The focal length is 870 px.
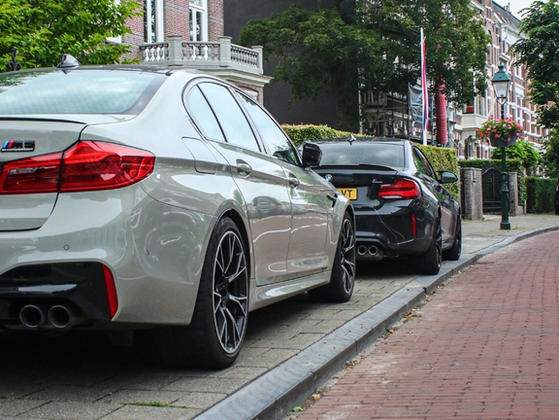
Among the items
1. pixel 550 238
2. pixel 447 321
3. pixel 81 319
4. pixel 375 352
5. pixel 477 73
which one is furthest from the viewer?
pixel 477 73

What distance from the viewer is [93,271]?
148 inches

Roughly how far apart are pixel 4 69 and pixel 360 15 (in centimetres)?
3350

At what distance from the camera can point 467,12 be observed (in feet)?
138

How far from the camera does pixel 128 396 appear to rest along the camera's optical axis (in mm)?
4061

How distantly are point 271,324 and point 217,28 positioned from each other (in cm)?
2856

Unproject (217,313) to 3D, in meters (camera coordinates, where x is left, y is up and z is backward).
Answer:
(0.33, -0.55, -4.65)

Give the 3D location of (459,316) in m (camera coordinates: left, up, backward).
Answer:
(-1.55, -0.92, -7.48)

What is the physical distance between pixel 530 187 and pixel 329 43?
1149cm

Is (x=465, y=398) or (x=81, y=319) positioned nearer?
(x=81, y=319)

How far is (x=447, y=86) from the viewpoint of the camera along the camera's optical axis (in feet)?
142

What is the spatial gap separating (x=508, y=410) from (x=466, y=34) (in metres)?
39.1

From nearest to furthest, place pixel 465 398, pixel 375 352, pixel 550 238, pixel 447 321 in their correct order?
pixel 465 398
pixel 375 352
pixel 447 321
pixel 550 238

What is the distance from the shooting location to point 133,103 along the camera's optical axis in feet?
14.5

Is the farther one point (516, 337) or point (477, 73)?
point (477, 73)

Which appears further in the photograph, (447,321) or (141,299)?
(447,321)

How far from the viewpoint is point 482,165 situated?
3918cm

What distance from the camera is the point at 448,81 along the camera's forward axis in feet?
140

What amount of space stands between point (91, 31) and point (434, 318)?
22.5ft

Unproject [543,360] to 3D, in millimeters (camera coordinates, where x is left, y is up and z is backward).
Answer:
(-1671, -947, -5480)

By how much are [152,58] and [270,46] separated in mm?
16431

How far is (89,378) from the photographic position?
4.44 m

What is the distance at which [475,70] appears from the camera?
4390cm
